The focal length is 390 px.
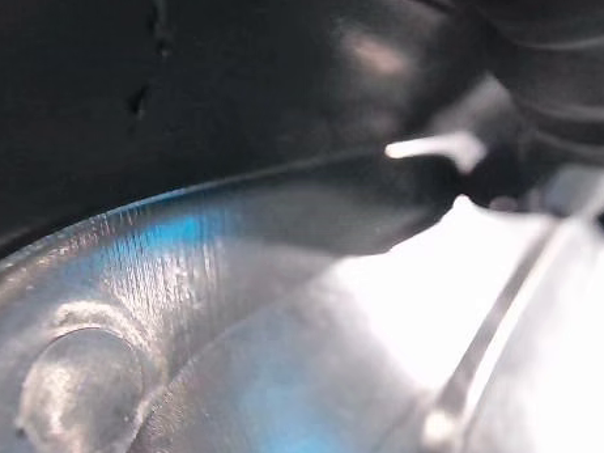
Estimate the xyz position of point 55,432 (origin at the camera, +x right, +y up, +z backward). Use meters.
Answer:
(-0.046, -0.038, -0.071)

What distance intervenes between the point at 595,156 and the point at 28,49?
0.089 m

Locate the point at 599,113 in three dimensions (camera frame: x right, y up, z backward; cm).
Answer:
(4.5, 1.7, -6.1)

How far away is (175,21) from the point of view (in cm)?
5.3

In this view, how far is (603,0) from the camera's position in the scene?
0.148ft

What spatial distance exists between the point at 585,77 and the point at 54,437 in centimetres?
10.7

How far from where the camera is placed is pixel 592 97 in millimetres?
60

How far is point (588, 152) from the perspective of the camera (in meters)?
0.067

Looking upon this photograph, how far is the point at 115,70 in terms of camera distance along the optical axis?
76 mm

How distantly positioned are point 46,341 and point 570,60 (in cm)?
9.6

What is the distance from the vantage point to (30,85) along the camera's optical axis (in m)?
0.077

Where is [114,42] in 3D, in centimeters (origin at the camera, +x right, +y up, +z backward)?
(-2.9, 2.9, -6.3)

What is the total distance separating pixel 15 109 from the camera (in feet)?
0.267

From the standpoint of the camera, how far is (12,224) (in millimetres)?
64

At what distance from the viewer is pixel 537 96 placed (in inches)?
2.67

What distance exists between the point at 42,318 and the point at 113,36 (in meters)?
0.049
